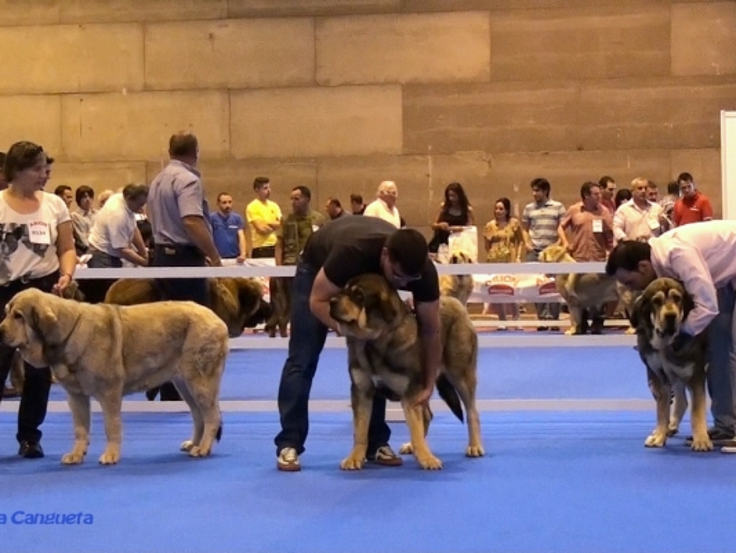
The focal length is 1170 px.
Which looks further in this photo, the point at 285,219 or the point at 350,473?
the point at 285,219

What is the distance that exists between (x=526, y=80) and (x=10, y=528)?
11439 mm

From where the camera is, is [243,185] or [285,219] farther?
[243,185]

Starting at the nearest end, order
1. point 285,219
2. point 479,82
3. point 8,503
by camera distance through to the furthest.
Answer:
point 8,503
point 285,219
point 479,82

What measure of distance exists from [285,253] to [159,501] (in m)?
7.20

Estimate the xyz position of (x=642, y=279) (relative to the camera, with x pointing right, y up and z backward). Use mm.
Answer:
(1255, -16, -5315)

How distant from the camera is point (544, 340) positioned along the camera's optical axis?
6.54m

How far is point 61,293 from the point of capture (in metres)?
5.59

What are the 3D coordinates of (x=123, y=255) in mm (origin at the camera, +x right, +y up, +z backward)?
(-1683, 147, -8030)

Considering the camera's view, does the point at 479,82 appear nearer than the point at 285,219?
No

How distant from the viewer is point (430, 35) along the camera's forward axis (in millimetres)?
14567

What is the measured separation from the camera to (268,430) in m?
6.37

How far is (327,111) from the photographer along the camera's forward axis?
14.8 m

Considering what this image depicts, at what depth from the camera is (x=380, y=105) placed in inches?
578

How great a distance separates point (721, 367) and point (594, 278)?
579 centimetres

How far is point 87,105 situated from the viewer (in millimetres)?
15125

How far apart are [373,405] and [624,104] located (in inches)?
394

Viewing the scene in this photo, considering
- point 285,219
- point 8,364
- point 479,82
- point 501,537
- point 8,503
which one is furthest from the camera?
point 479,82

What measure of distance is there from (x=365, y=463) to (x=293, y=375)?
1.67 ft

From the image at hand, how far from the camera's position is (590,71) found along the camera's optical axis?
14379mm

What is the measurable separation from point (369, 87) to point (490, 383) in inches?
278

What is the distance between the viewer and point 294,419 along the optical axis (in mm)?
5138

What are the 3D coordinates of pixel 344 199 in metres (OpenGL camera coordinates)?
(-0.30, 0.98, -14.85)
